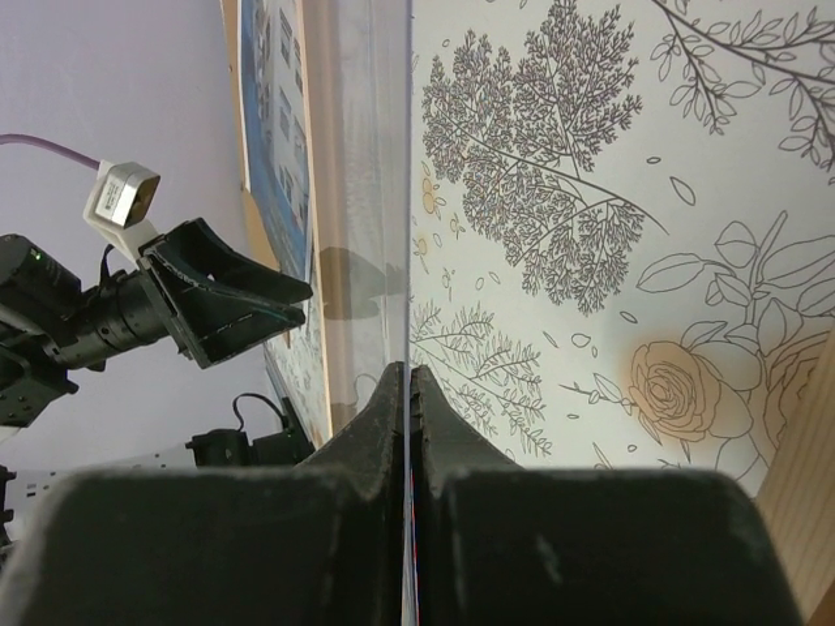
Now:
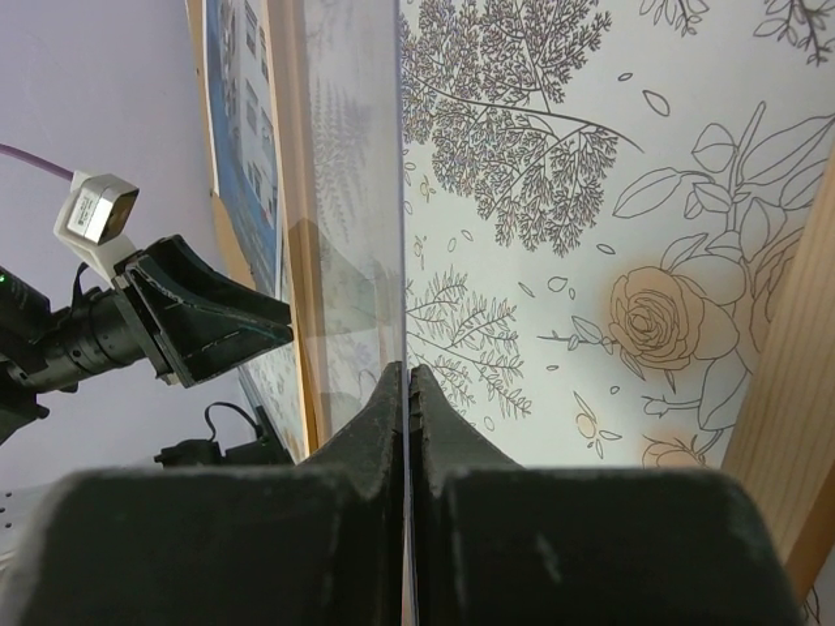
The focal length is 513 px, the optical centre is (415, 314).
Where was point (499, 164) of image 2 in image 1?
[528, 217]
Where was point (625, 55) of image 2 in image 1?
[654, 140]
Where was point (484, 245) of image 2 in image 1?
[511, 290]
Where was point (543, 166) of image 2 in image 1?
[571, 227]
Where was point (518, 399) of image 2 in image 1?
[539, 439]
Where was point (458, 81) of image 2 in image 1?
[490, 131]
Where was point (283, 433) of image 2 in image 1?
[309, 426]
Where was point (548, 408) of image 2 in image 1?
[568, 453]
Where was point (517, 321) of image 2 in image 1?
[540, 367]
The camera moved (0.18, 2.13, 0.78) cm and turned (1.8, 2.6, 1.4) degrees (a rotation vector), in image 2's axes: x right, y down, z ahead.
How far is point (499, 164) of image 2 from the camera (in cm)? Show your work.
Match in image 1: (528, 217)
Lens distortion: small
Without the rotation = (528, 217) rotated by (-1.8, -2.6, -1.4) degrees = (501, 232)
Disparity in y = 232 − 164 = 68 px
Pixels from centre = 232 − 314 = -82 px
Depth = (focal length × move down − pixels from centre × move ahead) / disparity = (513 × 2.13 − (-82) × 0.78) / 68 = (1092.69 − (-63.96)) / 68 = 1156.65 / 68 = 17.0 cm
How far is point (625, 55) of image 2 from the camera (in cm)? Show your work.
Match in image 1: (654, 140)
Lens distortion: small
Without the rotation = (654, 140) rotated by (-1.8, -2.6, -1.4) degrees = (620, 156)
Disparity in y = 156 − 55 = 101 px
Pixels from centre = 156 − 314 = -158 px
Depth = (focal length × move down − pixels from centre × move ahead) / disparity = (513 × 2.13 − (-158) × 0.78) / 101 = (1092.69 − (-123.24)) / 101 = 1215.93 / 101 = 12.0 cm
